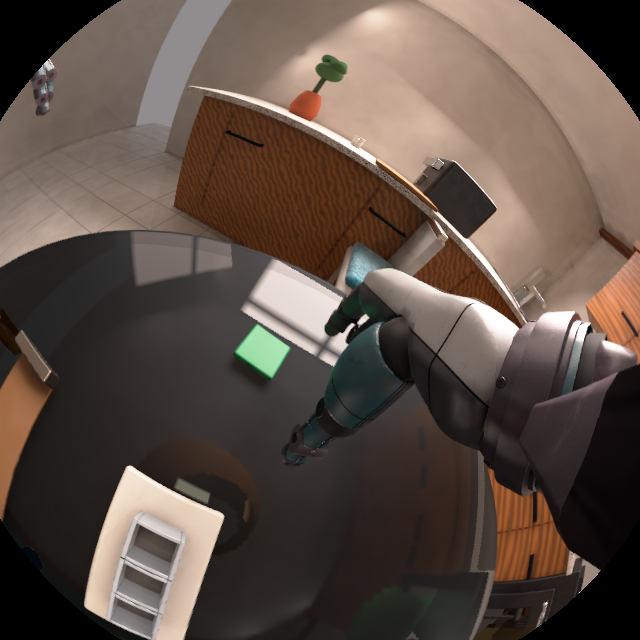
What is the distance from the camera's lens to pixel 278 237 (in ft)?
4.607

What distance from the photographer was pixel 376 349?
0.095 meters

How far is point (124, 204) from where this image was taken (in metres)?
1.110

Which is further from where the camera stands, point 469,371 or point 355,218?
point 355,218

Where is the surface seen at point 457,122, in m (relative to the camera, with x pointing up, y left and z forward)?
(1.645, -1.145, 1.124)

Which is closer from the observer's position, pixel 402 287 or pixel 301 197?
pixel 402 287

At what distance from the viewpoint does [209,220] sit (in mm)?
1404

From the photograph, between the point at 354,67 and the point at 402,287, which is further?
the point at 354,67

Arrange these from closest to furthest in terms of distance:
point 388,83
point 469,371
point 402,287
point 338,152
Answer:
point 469,371
point 402,287
point 338,152
point 388,83

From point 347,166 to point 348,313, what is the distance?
1150 millimetres

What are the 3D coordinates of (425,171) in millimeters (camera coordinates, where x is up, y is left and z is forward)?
(1112, -790, 1319)

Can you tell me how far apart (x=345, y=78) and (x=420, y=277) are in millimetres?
1790

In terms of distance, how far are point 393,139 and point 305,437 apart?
214.0 centimetres

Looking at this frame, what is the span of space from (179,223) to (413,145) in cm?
196.0

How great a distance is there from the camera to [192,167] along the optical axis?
3.693ft

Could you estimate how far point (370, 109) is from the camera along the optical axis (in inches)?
50.04

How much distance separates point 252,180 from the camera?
115.7 cm

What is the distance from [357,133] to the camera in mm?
1454

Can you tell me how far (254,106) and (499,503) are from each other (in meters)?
2.878

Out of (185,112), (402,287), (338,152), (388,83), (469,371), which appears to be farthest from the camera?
(185,112)

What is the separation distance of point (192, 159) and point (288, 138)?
702 mm

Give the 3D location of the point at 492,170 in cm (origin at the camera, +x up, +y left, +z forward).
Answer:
(133.4, -153.9, 129.3)

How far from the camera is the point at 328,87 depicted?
1.185m
